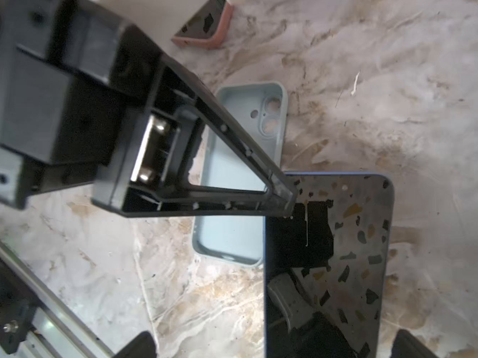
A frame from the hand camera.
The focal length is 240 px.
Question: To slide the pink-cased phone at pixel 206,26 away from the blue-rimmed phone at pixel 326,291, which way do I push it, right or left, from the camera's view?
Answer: Left

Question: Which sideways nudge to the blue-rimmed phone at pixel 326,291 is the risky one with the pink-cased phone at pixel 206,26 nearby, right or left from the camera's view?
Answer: Left

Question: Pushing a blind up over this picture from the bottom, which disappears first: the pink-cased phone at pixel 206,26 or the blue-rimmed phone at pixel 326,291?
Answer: The blue-rimmed phone

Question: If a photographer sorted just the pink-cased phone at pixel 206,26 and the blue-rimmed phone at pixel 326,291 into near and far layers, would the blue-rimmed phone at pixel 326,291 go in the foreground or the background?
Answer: The foreground

